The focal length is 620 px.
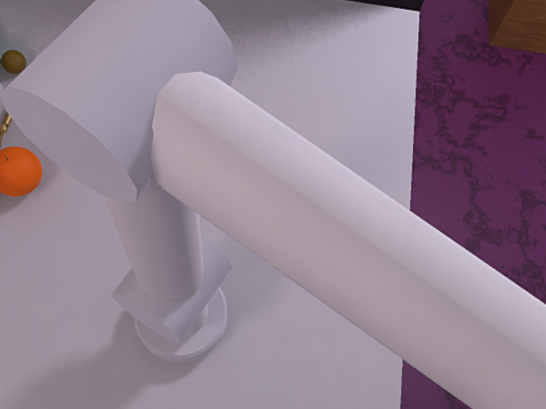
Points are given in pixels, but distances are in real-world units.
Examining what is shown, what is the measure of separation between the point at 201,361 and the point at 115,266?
0.197m

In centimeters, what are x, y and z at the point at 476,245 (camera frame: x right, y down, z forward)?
(63.0, 12.8, 192.1)

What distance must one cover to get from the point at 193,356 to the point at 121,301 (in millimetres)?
170

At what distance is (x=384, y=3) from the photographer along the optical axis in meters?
1.252

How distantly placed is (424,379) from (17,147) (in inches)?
49.95

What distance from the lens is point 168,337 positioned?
0.763m

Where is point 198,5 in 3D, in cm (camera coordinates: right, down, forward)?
(-4.5, -12.1, 37.7)

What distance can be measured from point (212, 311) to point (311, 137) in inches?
14.03

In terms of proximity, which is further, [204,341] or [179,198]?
[204,341]

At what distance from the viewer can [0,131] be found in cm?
102.2

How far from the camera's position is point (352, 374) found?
35.33 inches

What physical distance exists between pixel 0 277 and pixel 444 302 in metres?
0.768

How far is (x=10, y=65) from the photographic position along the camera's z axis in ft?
3.446

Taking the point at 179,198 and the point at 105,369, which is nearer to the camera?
the point at 179,198

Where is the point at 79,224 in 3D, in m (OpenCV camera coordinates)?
(-0.302, 0.031, 0.970)

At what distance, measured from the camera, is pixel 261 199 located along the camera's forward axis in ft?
1.165

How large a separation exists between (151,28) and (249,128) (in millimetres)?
82

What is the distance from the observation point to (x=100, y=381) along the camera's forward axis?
0.871 meters

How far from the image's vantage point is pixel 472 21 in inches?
91.10

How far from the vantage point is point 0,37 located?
1114 millimetres
